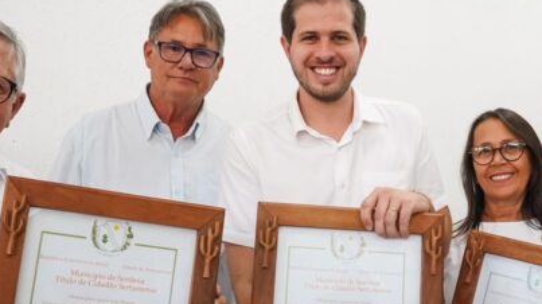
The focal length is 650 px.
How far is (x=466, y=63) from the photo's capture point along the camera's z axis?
409 centimetres

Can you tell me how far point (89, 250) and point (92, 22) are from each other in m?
1.62

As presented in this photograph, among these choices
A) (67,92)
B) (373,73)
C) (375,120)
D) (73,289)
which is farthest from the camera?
(373,73)

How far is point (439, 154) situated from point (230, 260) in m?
2.53

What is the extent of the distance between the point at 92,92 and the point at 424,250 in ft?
5.73

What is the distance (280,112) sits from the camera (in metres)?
1.84

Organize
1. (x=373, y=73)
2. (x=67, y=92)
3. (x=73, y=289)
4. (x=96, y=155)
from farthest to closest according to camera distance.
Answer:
(x=373, y=73), (x=67, y=92), (x=96, y=155), (x=73, y=289)

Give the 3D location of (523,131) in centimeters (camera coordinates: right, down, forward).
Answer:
(79, -7, 197)

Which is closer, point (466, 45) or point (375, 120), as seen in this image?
point (375, 120)

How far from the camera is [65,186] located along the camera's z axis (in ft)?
4.33

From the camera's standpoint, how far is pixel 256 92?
318 centimetres

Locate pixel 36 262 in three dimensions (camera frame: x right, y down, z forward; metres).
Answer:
(-0.44, 0.21, 1.29)

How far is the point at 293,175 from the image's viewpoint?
174cm

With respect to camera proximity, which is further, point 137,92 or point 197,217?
point 137,92

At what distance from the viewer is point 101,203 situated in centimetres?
133

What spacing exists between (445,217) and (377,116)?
17.9 inches

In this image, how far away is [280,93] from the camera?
325 centimetres

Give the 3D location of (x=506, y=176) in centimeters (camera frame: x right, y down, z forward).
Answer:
(73, 8, 194)

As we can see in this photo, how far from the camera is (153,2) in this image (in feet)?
9.45

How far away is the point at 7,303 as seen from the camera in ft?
4.10

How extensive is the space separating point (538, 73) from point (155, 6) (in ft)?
9.52

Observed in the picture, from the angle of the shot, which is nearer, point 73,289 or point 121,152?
point 73,289

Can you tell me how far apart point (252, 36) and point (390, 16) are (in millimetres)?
981
